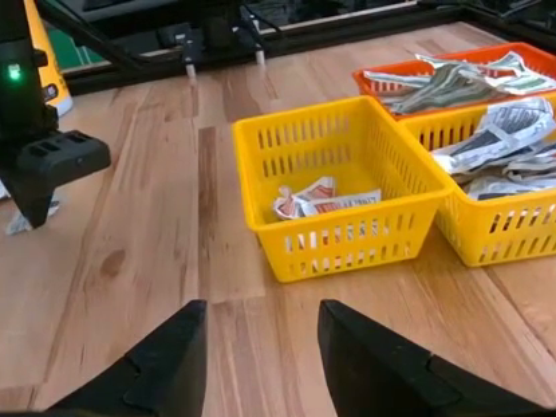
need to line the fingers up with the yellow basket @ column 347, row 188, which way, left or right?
right
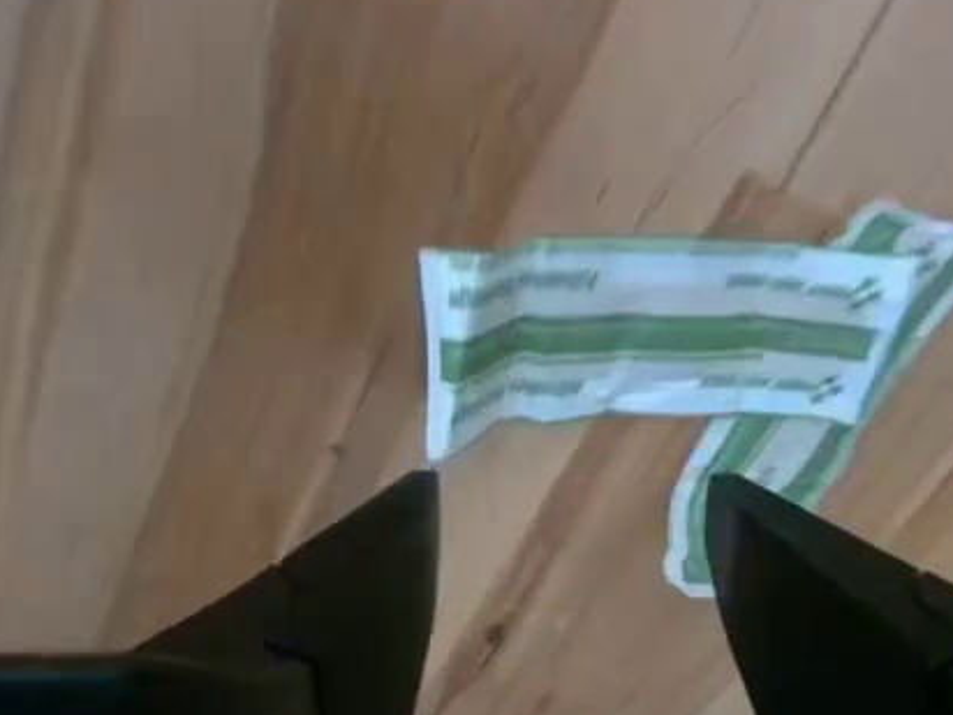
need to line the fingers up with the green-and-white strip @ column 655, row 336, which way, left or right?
right
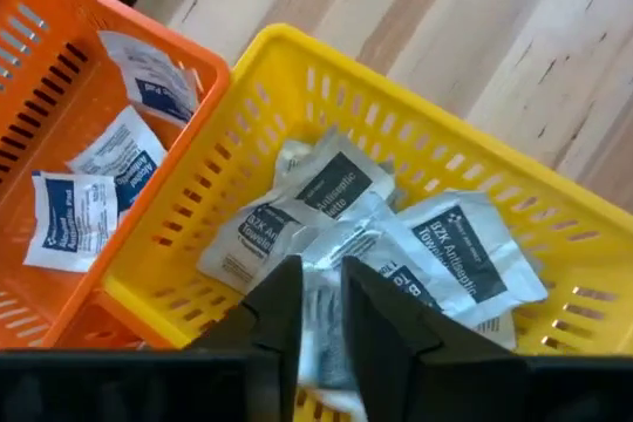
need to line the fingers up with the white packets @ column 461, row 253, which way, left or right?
right
